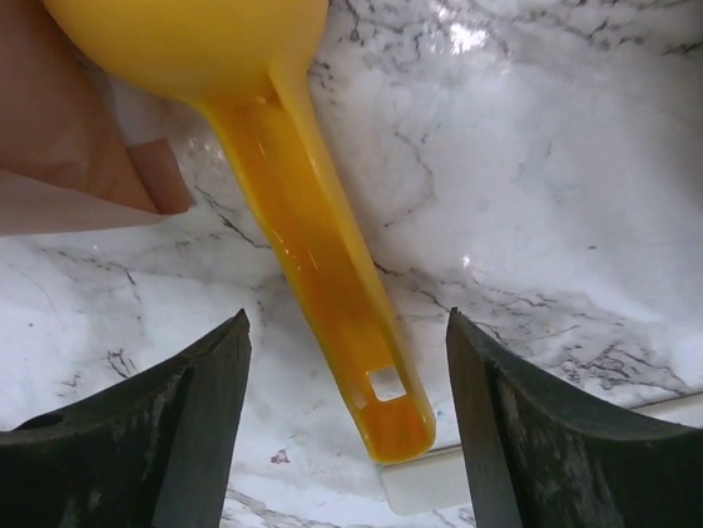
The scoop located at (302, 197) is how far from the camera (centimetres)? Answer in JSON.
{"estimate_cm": 12.7}
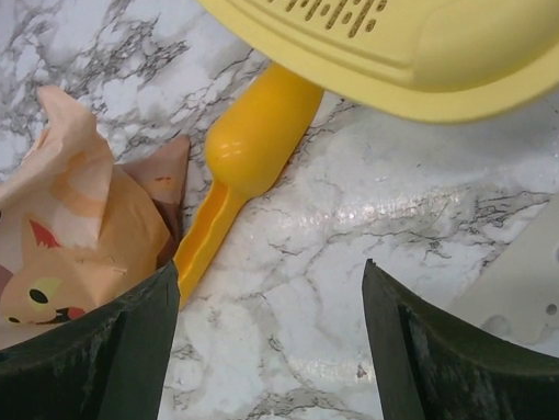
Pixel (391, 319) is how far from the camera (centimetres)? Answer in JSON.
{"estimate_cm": 10.8}
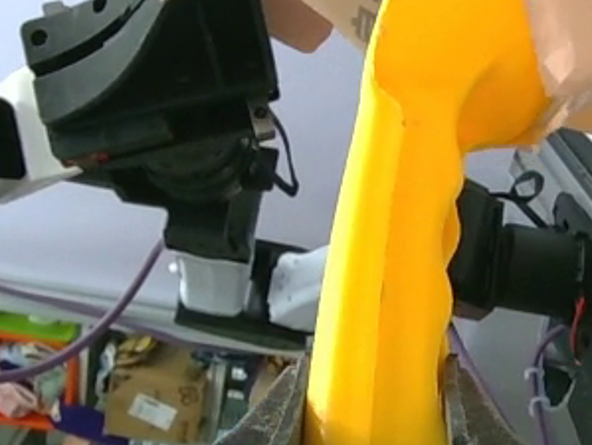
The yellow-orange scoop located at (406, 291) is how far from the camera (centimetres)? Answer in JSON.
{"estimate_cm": 13.0}
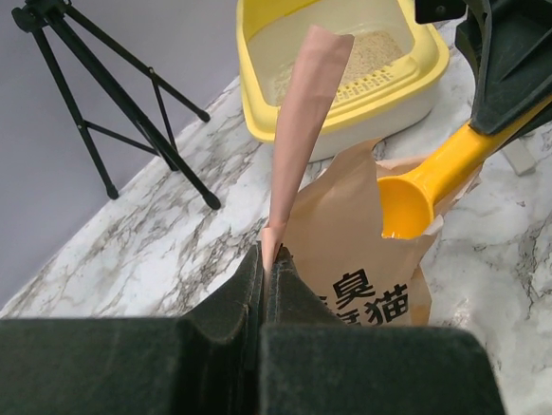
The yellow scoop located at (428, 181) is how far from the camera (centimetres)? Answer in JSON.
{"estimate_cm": 22.1}
